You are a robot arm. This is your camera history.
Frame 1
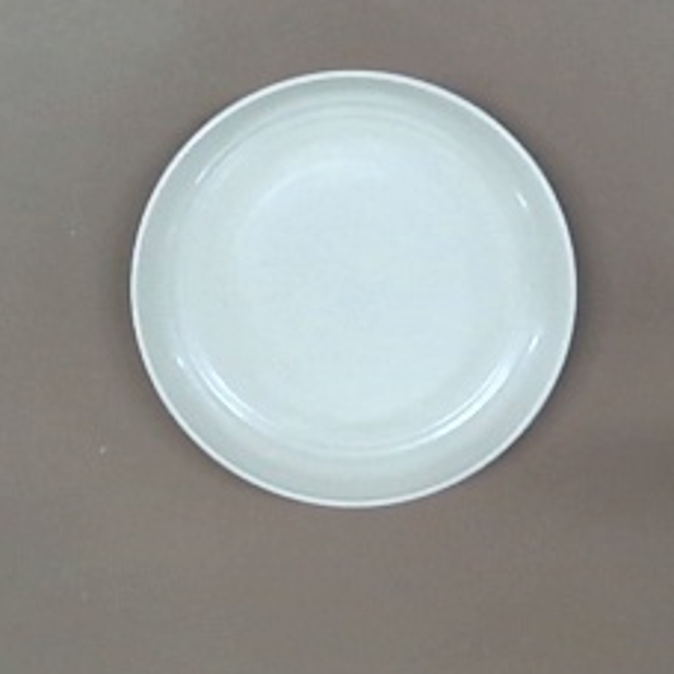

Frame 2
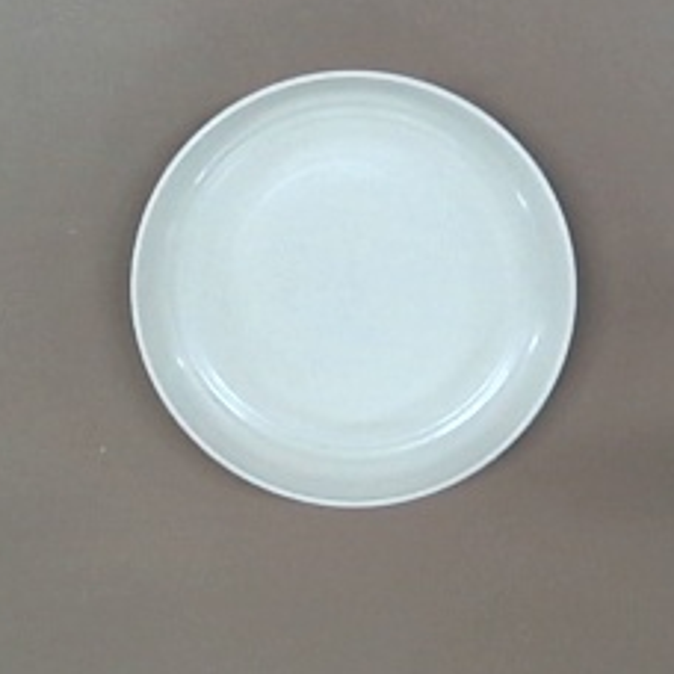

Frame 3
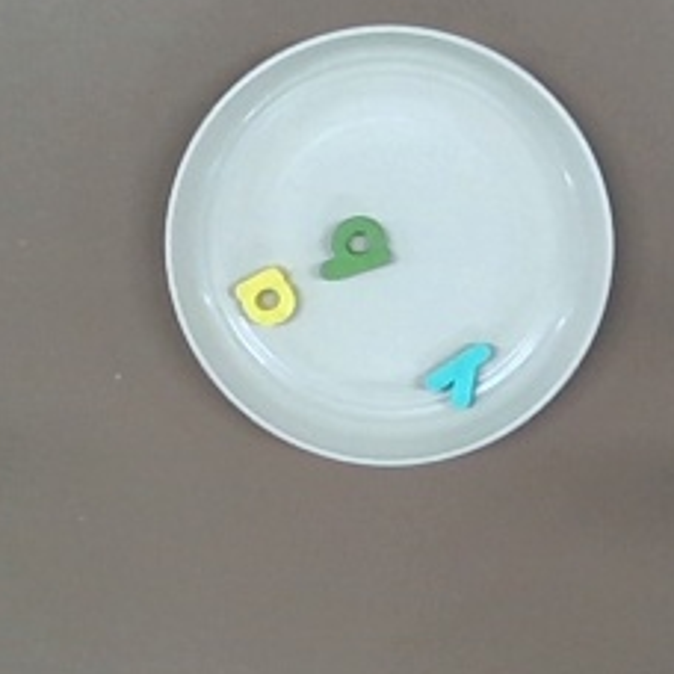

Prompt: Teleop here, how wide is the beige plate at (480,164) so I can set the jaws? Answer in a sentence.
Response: The beige plate at (480,164) has a width of 7.9 inches.

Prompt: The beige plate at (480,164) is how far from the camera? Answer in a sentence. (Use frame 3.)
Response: Seen from the camera, the beige plate at (480,164) lies at a depth of 20.2 inches.

